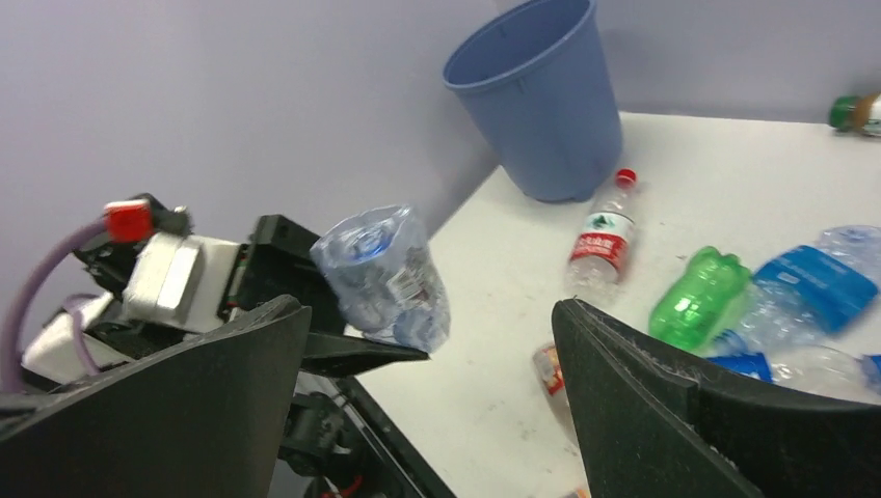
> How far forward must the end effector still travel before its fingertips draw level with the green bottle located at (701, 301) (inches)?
7.4
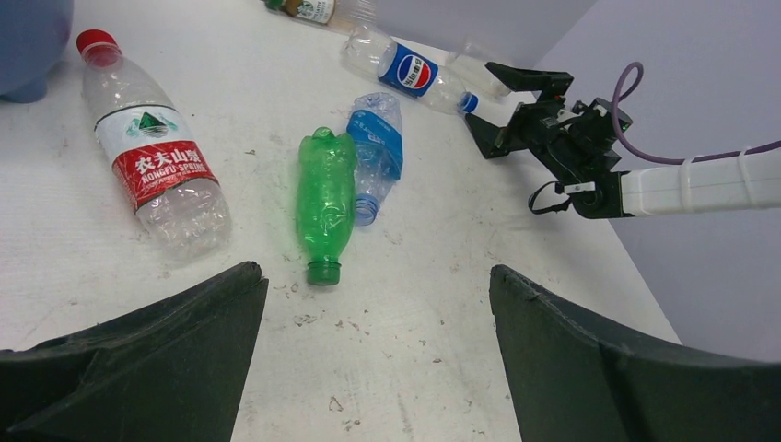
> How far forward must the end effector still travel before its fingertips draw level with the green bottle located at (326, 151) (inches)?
9.1
